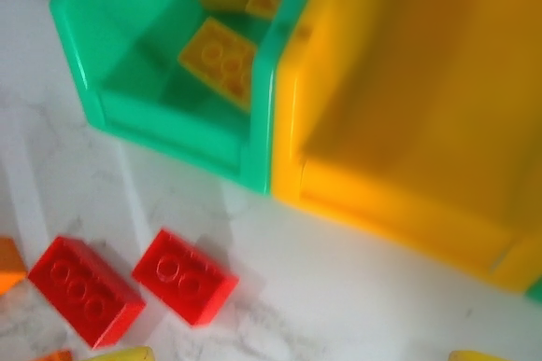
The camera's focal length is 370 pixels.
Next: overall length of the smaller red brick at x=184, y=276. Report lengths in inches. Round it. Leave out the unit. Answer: 2
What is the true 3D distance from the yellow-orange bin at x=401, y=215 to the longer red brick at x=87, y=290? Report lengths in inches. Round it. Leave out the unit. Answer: 7
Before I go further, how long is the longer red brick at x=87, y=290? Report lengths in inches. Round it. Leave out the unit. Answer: 3
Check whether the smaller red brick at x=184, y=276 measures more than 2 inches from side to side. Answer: No
